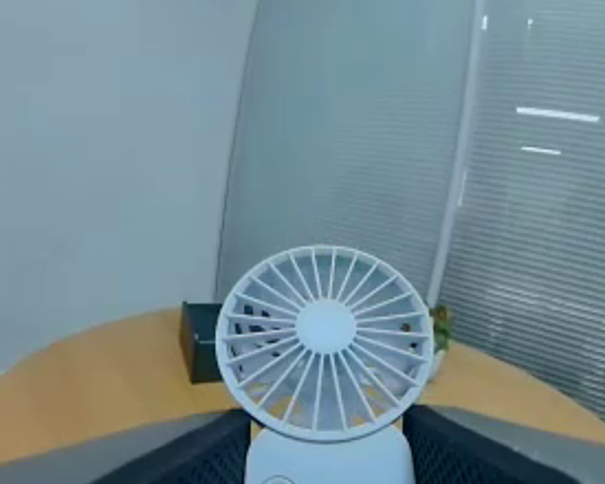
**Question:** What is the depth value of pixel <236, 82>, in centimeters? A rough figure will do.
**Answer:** 165 centimeters.

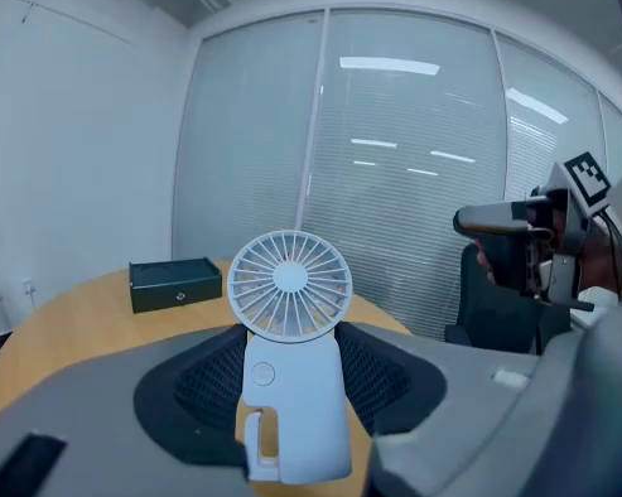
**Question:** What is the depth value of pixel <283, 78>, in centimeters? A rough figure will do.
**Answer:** 94 centimeters.

